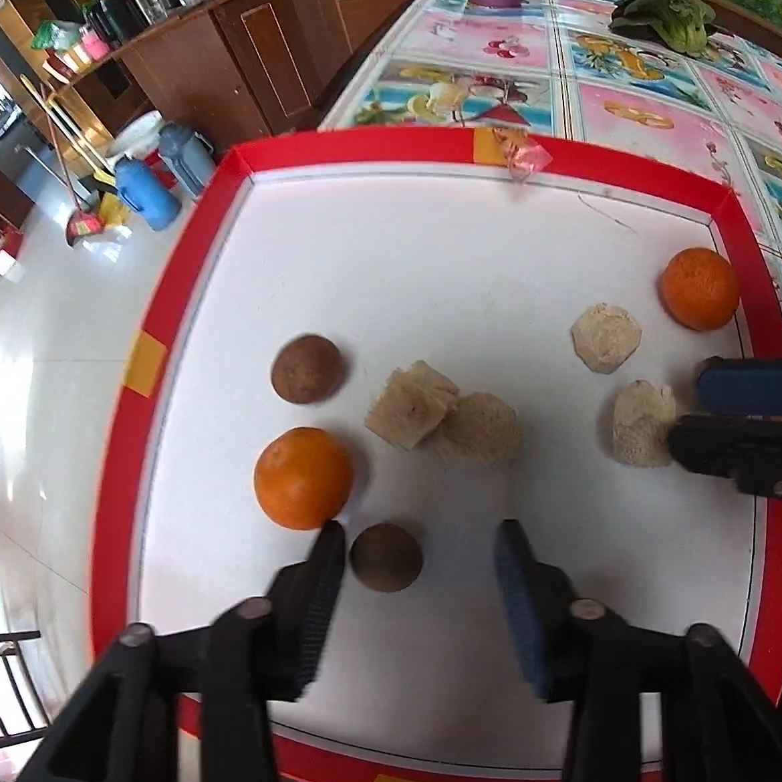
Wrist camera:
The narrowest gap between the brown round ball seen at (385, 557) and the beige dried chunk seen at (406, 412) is 0.023 metres.
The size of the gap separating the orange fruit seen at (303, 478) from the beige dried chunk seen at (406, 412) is 0.009 metres.
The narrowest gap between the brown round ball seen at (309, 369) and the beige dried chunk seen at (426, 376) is 0.028 metres.
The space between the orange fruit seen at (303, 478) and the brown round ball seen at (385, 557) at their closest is 0.009 metres.
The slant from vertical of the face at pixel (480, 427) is 81 degrees.
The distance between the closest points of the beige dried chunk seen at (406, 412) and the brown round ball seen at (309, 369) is 0.023 metres.
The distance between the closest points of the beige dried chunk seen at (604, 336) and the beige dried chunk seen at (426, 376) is 0.049 metres.
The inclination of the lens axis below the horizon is 68 degrees.
